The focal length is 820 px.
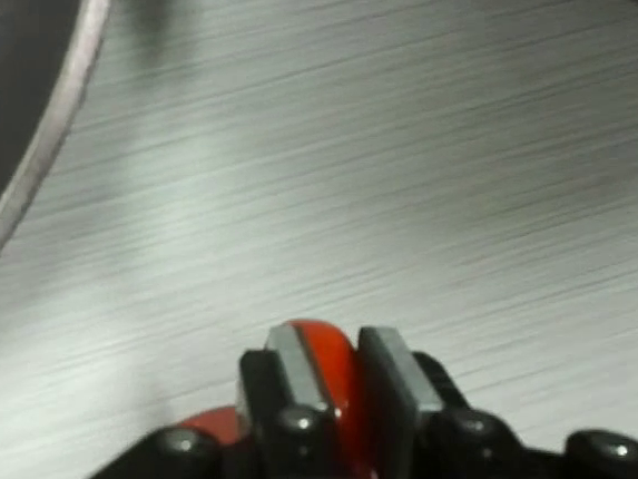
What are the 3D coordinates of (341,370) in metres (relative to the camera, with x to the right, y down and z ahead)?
(0.004, 0.026, 0.161)

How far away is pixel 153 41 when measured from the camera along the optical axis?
0.223 meters

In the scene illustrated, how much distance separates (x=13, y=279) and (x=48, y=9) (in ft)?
0.270

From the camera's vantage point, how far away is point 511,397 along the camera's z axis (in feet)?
0.919

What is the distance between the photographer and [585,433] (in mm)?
134

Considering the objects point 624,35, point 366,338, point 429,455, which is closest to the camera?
point 429,455

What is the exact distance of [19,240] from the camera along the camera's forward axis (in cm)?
22.1

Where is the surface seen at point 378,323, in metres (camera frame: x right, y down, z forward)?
(0.018, 0.026, 0.260)

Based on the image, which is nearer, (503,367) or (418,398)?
(418,398)

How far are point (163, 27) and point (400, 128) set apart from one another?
0.075 meters

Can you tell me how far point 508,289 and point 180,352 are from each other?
0.347ft

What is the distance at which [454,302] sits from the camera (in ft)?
0.876

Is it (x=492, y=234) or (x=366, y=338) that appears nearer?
(x=366, y=338)

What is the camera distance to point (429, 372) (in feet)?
0.499

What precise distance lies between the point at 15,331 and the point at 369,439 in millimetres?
120

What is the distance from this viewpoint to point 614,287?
283 millimetres

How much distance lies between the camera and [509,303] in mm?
273

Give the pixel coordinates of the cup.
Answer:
[341,388]
